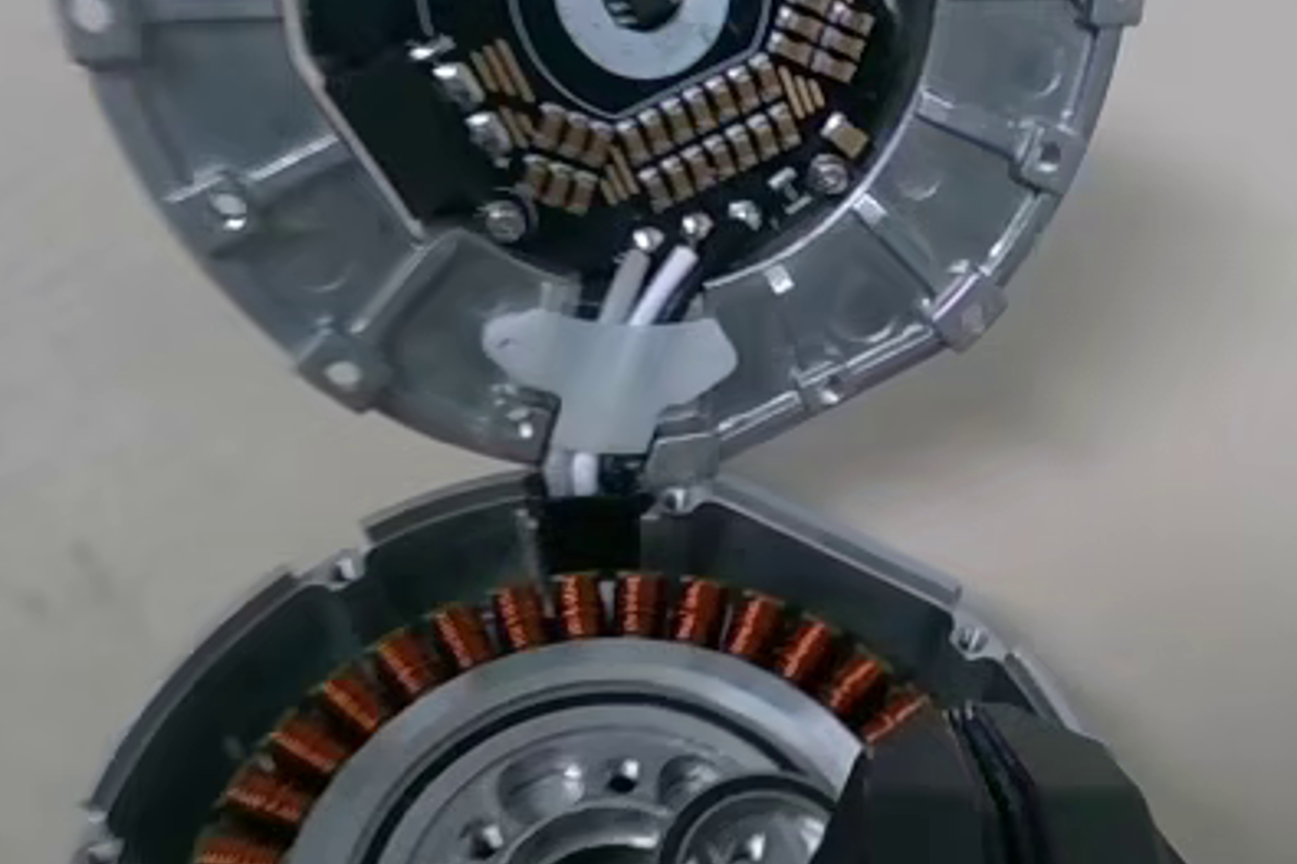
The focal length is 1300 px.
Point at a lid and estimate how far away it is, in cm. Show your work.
Pixel: (536, 77)
Endpoints: (126, 151), (1081, 151)
Apparent span = 1081 − 126 = 955 px
Real span ≈ 8.7 cm
Depth = focal length × real span ÷ apparent span = 1300 × 8.7 ÷ 955 = 11.8 cm
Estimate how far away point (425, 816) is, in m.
0.118
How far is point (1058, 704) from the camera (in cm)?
12.4
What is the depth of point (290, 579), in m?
0.125
